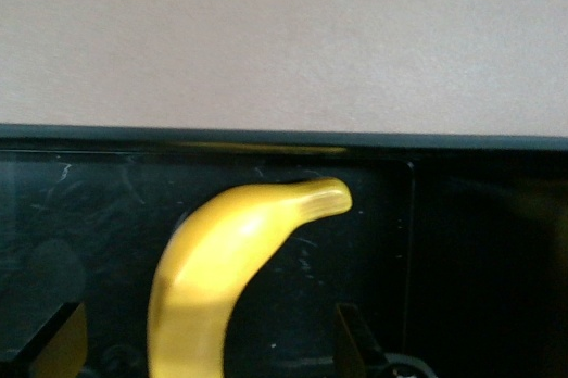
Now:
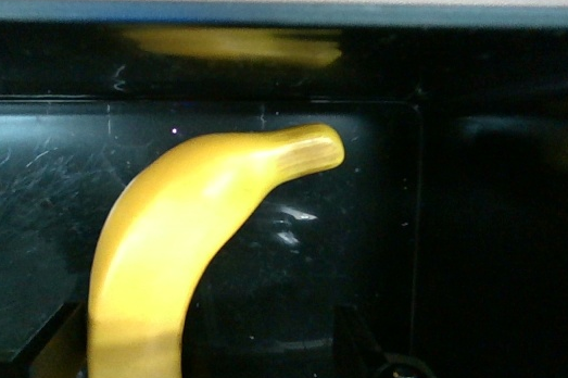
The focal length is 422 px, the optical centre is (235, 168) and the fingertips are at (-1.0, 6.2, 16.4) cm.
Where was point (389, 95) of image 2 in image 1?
[387, 155]
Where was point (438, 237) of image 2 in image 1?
[425, 268]
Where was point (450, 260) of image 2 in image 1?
[434, 287]
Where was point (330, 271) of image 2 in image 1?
[337, 292]
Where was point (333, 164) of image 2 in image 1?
[343, 210]
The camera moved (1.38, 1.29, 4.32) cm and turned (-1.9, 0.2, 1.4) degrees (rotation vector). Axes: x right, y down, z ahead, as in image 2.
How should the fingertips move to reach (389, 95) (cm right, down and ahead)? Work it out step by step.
Same point in image 1: (387, 155)
Lens distortion: small
Without the rotation = (387, 155) rotated by (1.9, -0.2, -1.4) degrees = (385, 137)
Shift in y = 137 - 95 = 42 px
Pixels from centre = 137 - 168 = -31 px
Depth = (focal length * move down - pixels from centre * move ahead) / shift = (422 * 1.29 - (-31) * 4.32) / 42 = (544.38 - (-133.92)) / 42 = 678.3 / 42 = 16.1 cm
Right of the camera = (x - centre x) * depth / focal length = (389 - 235) * 16.1 / 422 = 5.9 cm
Down from the camera = (y - centre y) * depth / focal length = (95 - 168) * 16.1 / 422 = -2.8 cm
Offset = (right, down, depth) - fingertips = (5.9, -2.8, 16.1) - (-1.0, 6.2, 16.4) = (6.9, -9.0, -0.3) cm
Would the fingertips close on that exact spot? no
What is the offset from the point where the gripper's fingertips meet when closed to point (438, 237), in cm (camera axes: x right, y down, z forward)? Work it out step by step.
Same point in image 1: (425, 268)
Lens distortion: small
Without the rotation = (425, 268) rotated by (1.9, -0.2, -1.4) degrees = (424, 249)
Shift in x = 424 - 438 = -14 px
Pixels from centre = 424 - 235 = 189 px
Depth = (focal length * move right - pixels from centre * move ahead) / shift = (422 * 1.38 - 189 * 4.32) / (-14) = (582.36 - 816.48) / (-14) = -234.12 / (-14) = 16.7 cm
Right of the camera = (x - centre x) * depth / focal length = (438 - 235) * 16.7 / 422 = 8.0 cm
Down from the camera = (y - centre y) * depth / focal length = (237 - 168) * 16.7 / 422 = 2.7 cm
Offset = (right, down, depth) - fingertips = (8.0, 2.7, 16.7) - (-1.0, 6.2, 16.4) = (9.0, -3.5, 0.3) cm
Would the fingertips close on that exact spot? no
